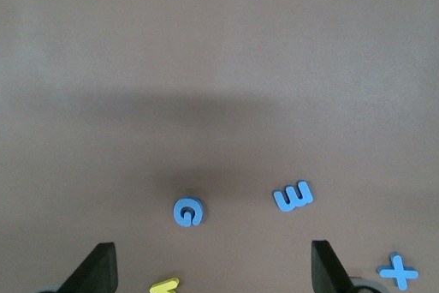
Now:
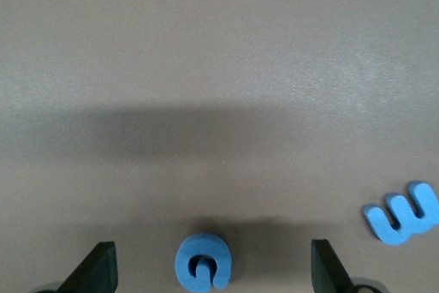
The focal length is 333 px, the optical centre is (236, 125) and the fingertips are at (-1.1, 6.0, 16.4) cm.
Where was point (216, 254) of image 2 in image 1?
[195, 207]
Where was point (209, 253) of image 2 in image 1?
[191, 206]
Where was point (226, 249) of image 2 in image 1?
[200, 205]
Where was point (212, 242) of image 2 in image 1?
[193, 200]
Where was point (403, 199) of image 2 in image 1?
[292, 188]
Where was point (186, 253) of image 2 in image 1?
[179, 205]
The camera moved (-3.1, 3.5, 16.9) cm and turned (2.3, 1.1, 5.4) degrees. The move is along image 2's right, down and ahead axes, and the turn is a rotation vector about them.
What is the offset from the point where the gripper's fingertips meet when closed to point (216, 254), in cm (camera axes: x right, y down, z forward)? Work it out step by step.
In image 1: (195, 207)
Lens distortion: small, but the shift is too small to rely on once the turn is undone
Depth by eye ≈ 18.3 cm
Right of the camera = (x - centre x) × depth / focal length = (216 - 236) × 18.3 / 333 = -1.1 cm
Down from the camera = (y - centre y) × depth / focal length = (254 - 125) × 18.3 / 333 = 7.1 cm
Offset = (right, down, depth) - fingertips = (-1.1, 7.1, 18.3) - (-1.1, 6.0, 16.4) = (0.0, 1.1, 1.9) cm
Is that point where the fingertips would close? no
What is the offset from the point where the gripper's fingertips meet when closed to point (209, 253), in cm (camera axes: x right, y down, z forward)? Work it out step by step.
In image 1: (191, 206)
Lens distortion: small
Without the rotation = (191, 206) rotated by (-2.3, -1.1, -5.4) degrees = (193, 225)
Shift in y = 225 - 253 = -28 px
Pixels from centre = 225 - 125 = 100 px
Depth = (focal length × move down - pixels from centre × move ahead) / shift = (333 × 3.5 - 100 × 16.9) / (-28) = (1165.5 - 1690) / (-28) = -524.5 / (-28) = 18.7 cm
Right of the camera = (x - centre x) × depth / focal length = (209 - 236) × 18.7 / 333 = -1.5 cm
Down from the camera = (y - centre y) × depth / focal length = (253 - 125) × 18.7 / 333 = 7.2 cm
Offset = (right, down, depth) - fingertips = (-1.5, 7.2, 18.7) - (-1.1, 6.0, 16.4) = (-0.4, 1.2, 2.3) cm
Is that point where the fingertips would close? no
